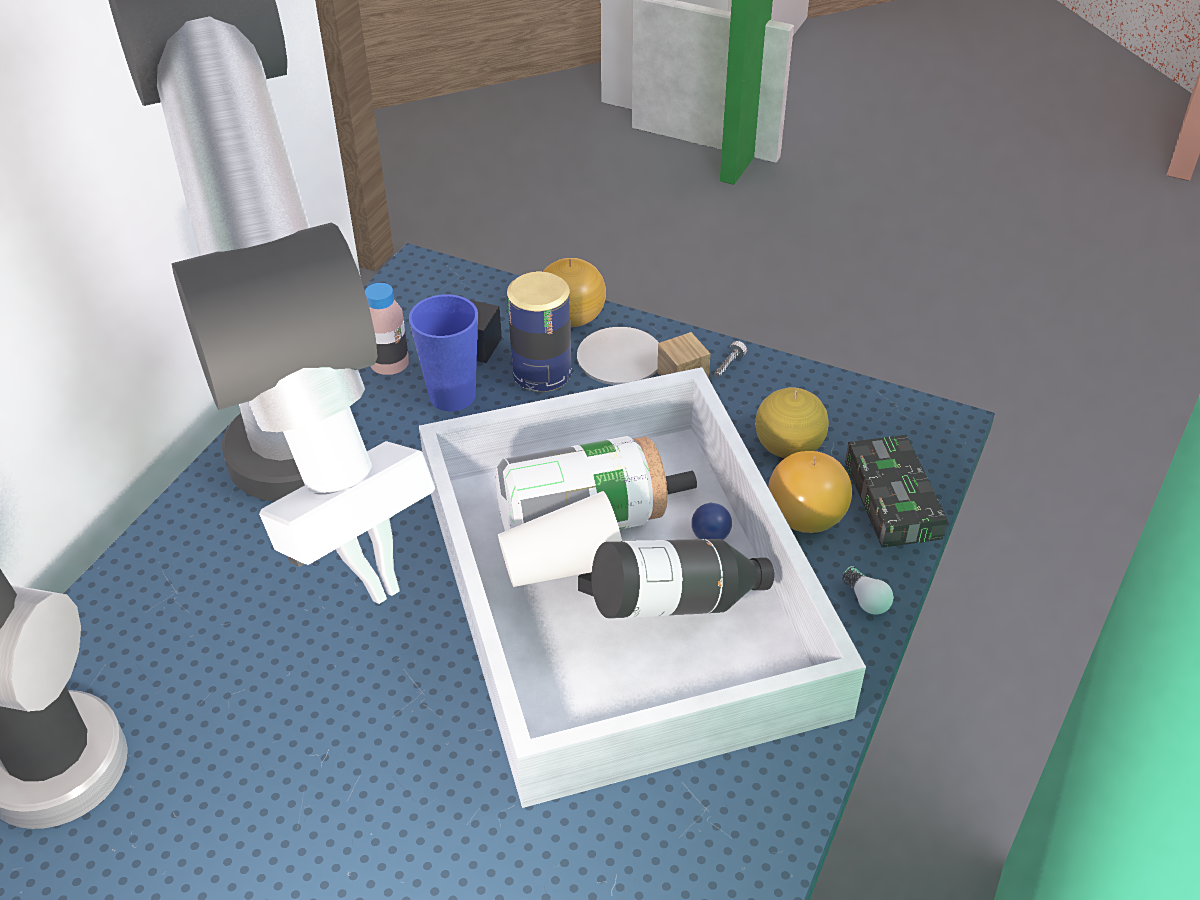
A straight line from the cup at (x=448, y=352) to the spot at pixel (x=615, y=606) would be 0.38 meters long.
In camera coordinates, the box at (x=895, y=491) has a depth of 1.32 meters.
Measured from the camera, the bolt at (x=735, y=352) is 1.50 meters away.
